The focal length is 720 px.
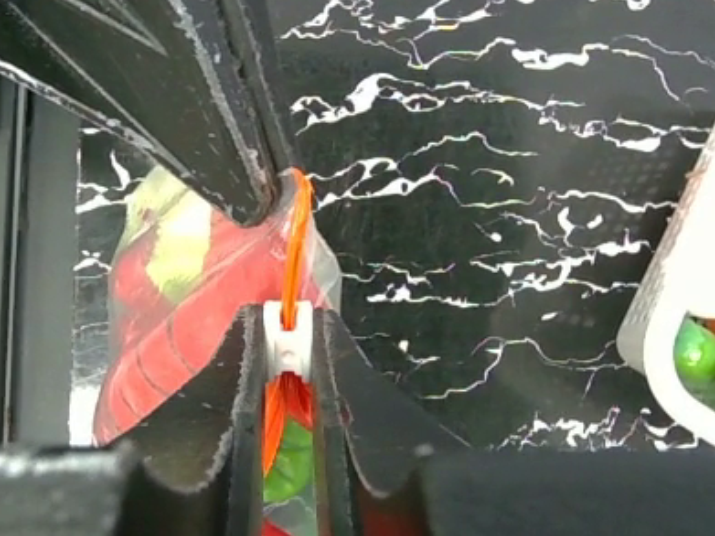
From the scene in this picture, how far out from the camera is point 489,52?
470 mm

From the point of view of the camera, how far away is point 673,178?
48.8 cm

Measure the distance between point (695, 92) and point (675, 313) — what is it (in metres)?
0.21

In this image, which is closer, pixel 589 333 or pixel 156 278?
pixel 156 278

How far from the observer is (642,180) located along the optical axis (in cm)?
48.4

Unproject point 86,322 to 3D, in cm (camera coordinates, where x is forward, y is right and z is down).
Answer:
(40.9, -15.8, 3.2)

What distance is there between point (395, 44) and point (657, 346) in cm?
23.8

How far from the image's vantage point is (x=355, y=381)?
103 millimetres

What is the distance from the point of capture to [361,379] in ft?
0.34

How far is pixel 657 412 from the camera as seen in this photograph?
0.47 metres

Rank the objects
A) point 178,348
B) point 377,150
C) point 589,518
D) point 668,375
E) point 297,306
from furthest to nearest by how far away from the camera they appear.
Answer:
1. point 377,150
2. point 668,375
3. point 178,348
4. point 297,306
5. point 589,518

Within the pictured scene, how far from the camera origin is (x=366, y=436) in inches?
3.30

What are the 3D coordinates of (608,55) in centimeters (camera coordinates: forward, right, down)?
(48.6, 16.7, -14.3)

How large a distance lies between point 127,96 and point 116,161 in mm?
299

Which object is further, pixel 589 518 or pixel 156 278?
pixel 156 278

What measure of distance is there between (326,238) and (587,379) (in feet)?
0.61

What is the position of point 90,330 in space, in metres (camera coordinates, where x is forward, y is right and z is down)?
(0.409, -0.156, 0.036)

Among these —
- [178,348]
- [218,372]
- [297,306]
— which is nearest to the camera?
[218,372]

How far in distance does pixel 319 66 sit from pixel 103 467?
1.413ft

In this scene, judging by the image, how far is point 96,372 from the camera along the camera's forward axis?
16.04 inches

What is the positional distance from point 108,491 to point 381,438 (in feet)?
0.15

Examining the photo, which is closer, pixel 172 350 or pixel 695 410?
pixel 172 350

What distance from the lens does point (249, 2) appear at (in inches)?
4.97
